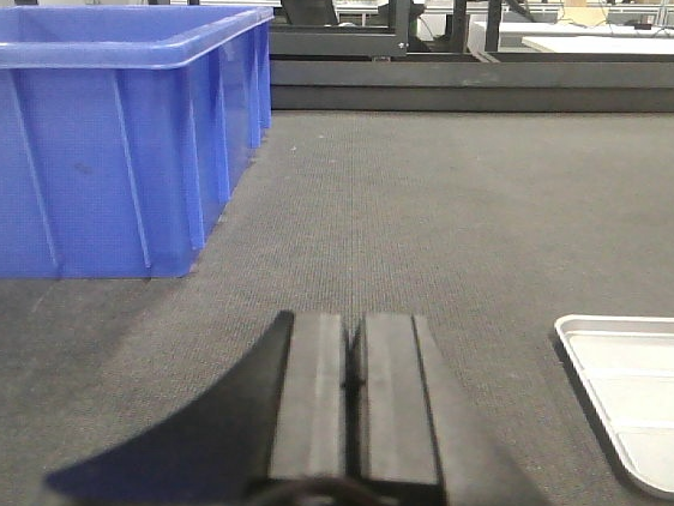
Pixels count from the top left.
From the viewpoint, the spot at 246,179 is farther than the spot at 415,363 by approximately 54.9 centimetres.
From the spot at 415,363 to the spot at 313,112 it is 87.5 centimetres.
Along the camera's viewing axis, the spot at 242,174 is 65.8 centimetres out.
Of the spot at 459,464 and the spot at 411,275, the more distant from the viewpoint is the spot at 411,275.
